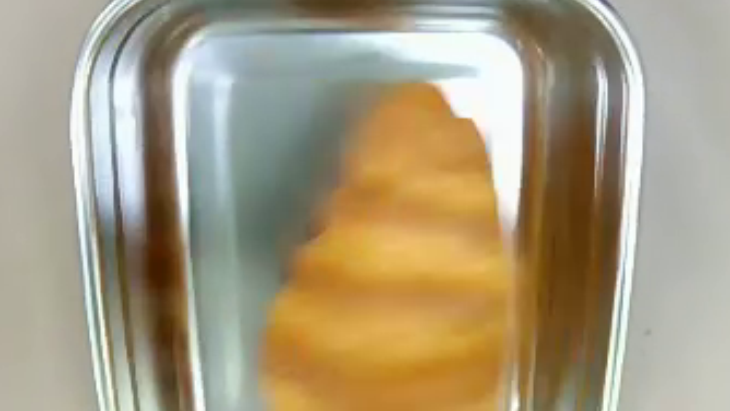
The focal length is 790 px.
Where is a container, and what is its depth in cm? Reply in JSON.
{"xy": [226, 75], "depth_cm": 22.1}
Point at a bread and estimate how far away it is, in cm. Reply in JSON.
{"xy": [392, 309], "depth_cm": 17.4}
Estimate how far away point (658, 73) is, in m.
0.222
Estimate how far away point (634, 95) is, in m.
0.169
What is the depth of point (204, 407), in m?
0.248
